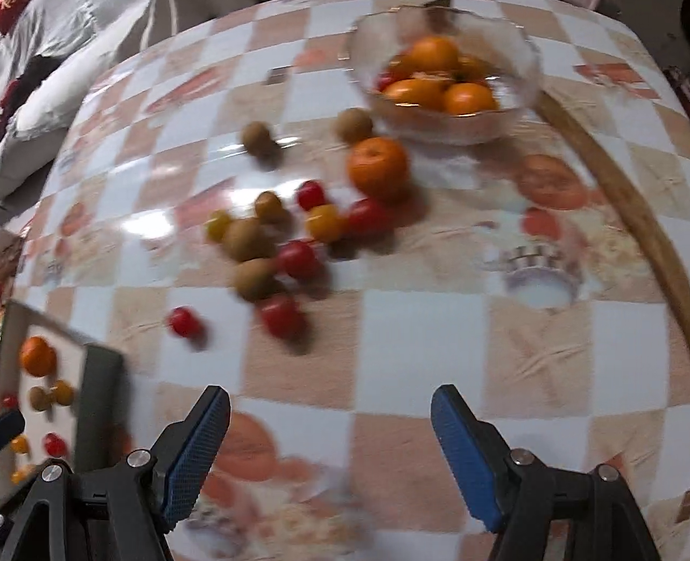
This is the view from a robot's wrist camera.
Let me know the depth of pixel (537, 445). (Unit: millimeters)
The distance from the camera to pixel (537, 445) is 133 mm.
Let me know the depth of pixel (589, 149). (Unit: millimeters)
The distance from the camera to pixel (589, 149) is 162 mm.
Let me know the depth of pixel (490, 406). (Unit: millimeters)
The distance from the camera to pixel (490, 406) is 145 mm.
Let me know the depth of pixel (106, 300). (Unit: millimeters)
The distance from the camera to pixel (106, 300) is 217 mm.
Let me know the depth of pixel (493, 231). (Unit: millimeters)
The distance from the camera to pixel (493, 231) is 171 mm.
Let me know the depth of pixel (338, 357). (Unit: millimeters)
The distance from the camera to pixel (338, 357) is 168 mm.
